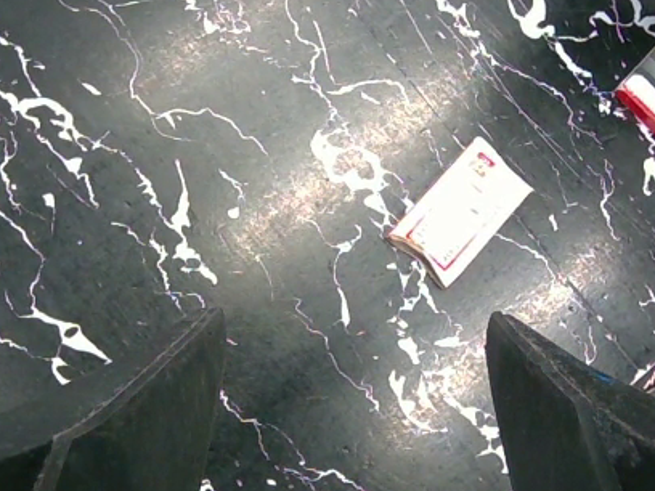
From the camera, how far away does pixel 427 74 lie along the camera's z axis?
1.075ft

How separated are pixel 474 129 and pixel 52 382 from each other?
0.245 m

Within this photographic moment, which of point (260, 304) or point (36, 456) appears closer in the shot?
point (36, 456)

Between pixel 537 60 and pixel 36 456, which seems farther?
pixel 537 60

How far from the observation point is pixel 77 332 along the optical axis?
0.311 metres

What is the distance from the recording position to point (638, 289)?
1.047ft

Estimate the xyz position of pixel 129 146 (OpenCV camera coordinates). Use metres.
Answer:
(-0.099, -0.049, 0.320)

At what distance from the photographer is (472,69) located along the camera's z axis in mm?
328

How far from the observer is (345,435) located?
0.309 m

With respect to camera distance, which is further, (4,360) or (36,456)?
(4,360)

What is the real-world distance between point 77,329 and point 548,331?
0.234 metres

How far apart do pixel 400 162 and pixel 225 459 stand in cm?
17.1

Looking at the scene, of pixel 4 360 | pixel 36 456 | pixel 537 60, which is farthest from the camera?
pixel 537 60

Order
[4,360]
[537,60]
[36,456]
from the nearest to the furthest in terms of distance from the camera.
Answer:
[36,456] < [4,360] < [537,60]

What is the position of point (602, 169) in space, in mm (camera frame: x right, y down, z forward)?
(146, -40, 325)

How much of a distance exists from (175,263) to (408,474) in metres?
0.155

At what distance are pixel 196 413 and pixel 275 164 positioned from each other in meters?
0.209

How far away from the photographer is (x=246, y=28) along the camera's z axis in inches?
12.90

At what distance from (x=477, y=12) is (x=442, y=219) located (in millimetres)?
116

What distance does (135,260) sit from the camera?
1.033 feet

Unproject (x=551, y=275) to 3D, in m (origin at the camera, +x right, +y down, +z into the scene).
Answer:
(0.116, 0.015, 0.319)

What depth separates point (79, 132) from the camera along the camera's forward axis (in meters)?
0.321

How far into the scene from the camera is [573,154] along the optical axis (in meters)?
0.325
